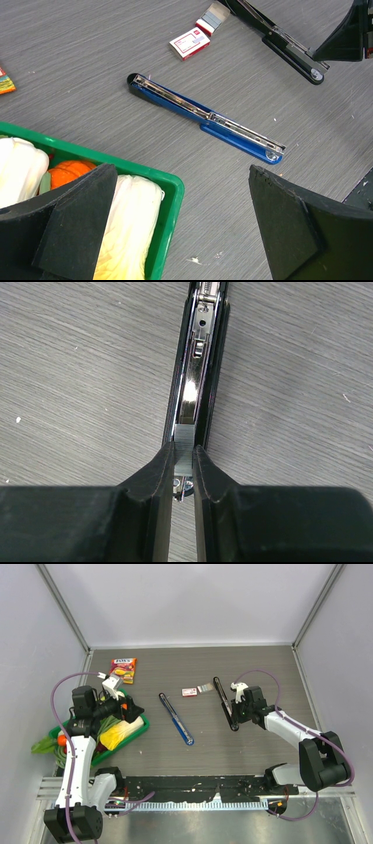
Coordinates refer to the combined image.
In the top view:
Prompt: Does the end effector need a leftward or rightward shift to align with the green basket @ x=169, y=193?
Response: left

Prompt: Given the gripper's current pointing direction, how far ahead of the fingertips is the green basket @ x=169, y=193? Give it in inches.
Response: ~2.2 in

